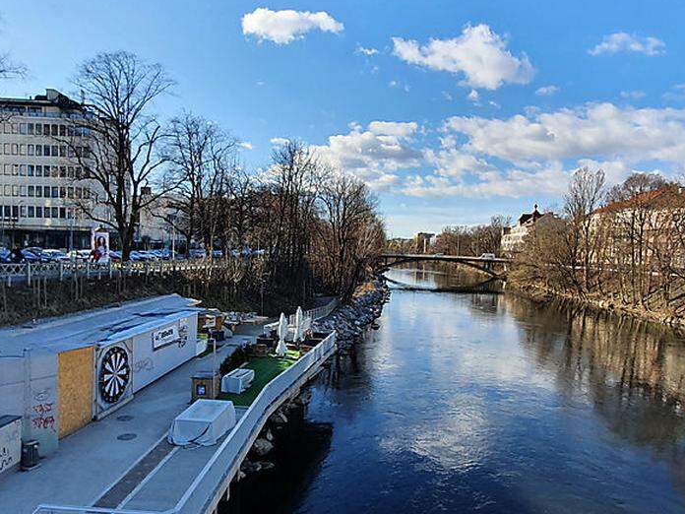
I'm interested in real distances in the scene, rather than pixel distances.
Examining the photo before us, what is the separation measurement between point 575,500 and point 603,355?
2454cm

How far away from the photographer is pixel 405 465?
18.7 m

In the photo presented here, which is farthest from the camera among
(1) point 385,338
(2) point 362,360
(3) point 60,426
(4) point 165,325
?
(1) point 385,338

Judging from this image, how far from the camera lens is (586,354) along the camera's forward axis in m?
38.6

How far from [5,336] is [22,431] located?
461 centimetres

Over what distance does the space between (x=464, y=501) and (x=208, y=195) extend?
128ft

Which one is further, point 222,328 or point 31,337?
point 222,328

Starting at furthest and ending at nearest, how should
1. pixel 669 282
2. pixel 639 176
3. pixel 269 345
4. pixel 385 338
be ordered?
pixel 639 176
pixel 669 282
pixel 385 338
pixel 269 345

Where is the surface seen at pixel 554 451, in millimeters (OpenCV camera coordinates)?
(7434, 6853, 20179)

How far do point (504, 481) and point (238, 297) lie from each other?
93.1ft

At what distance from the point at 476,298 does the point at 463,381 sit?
48.5 metres

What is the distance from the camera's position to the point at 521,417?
23891mm

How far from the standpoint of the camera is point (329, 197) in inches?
2536

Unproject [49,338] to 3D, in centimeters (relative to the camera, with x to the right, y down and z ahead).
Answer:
(-871, 242, 1663)

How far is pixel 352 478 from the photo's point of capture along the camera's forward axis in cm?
1789

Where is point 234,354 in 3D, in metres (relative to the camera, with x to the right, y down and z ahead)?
(-4.53, 4.11, 23.69)

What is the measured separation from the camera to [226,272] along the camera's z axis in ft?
140

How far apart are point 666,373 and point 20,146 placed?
7057cm

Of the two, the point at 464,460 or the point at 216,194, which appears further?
the point at 216,194

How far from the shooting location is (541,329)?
163 ft

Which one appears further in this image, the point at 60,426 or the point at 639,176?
the point at 639,176

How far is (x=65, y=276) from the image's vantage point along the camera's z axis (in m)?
26.9

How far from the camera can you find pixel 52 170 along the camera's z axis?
227ft
